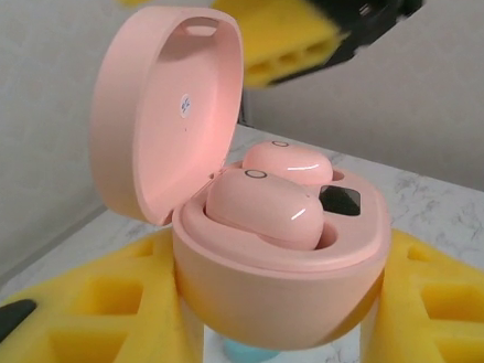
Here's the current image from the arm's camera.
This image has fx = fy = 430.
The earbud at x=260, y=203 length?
0.8in
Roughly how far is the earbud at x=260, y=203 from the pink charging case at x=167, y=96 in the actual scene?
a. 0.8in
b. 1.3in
b.
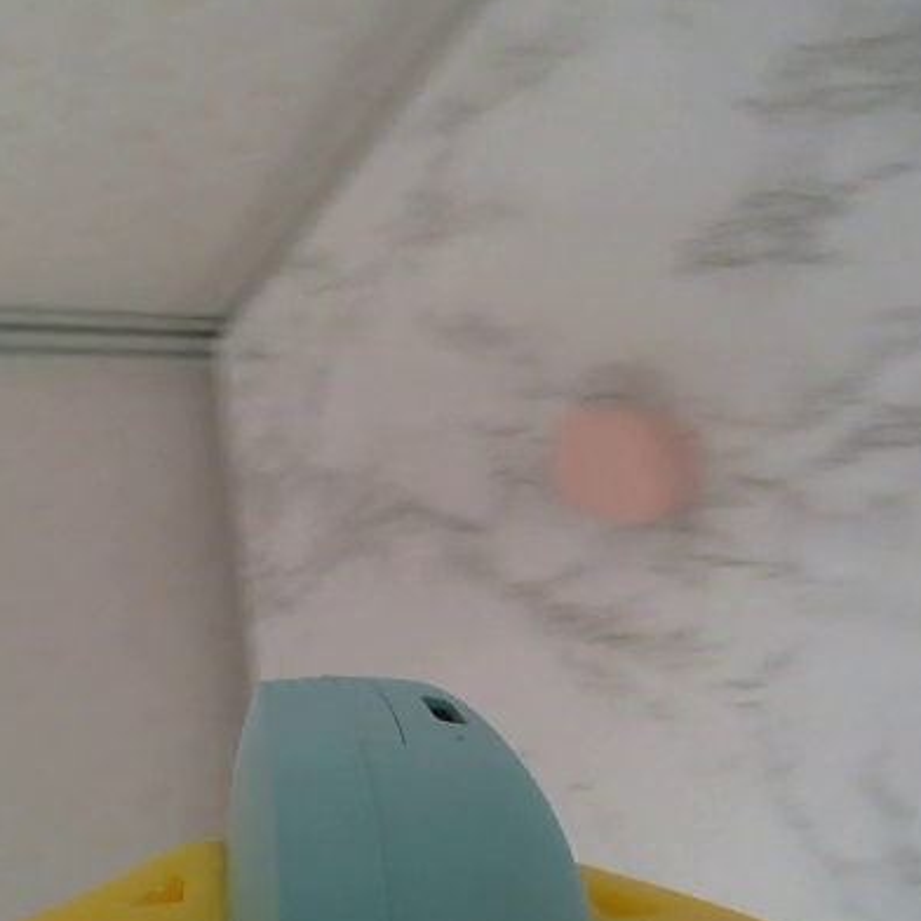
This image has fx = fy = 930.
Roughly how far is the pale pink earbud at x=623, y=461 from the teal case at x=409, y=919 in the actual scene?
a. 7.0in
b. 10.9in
b.
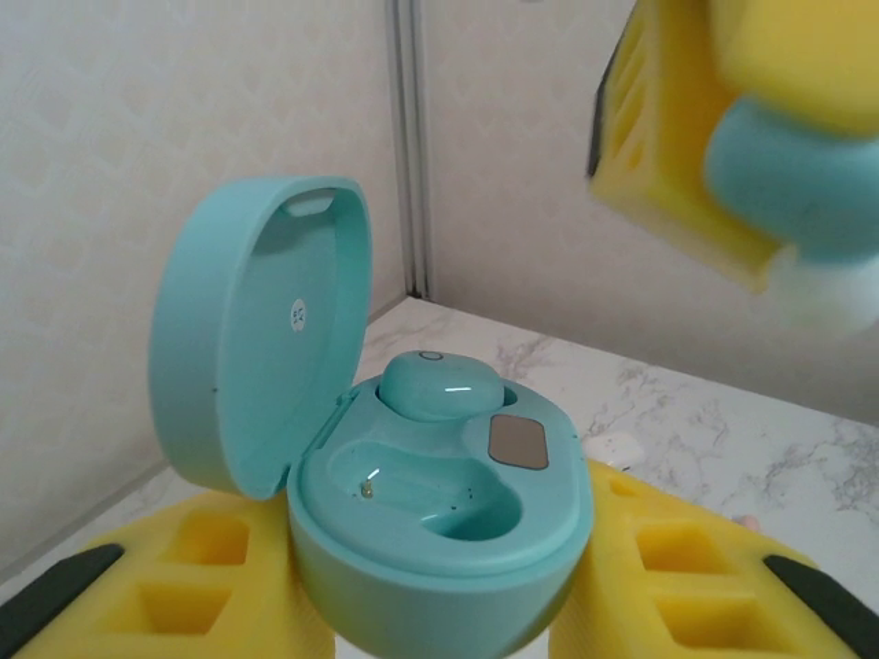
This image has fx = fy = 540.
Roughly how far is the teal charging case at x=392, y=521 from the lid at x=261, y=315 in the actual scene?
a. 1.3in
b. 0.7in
a.
